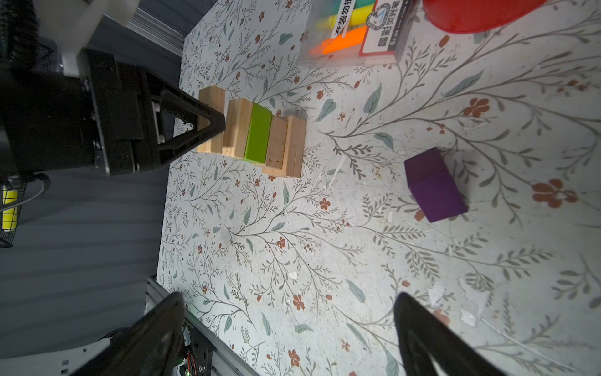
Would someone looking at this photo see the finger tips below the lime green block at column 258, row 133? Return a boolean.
True
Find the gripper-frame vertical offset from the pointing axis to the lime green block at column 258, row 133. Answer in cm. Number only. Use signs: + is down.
-2.6
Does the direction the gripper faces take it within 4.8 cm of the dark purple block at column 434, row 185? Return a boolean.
False
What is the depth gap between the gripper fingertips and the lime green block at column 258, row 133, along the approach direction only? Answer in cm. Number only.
17.9
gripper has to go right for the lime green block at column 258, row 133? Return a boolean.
False
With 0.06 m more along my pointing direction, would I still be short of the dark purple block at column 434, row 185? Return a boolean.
True
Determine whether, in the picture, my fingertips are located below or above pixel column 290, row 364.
Above
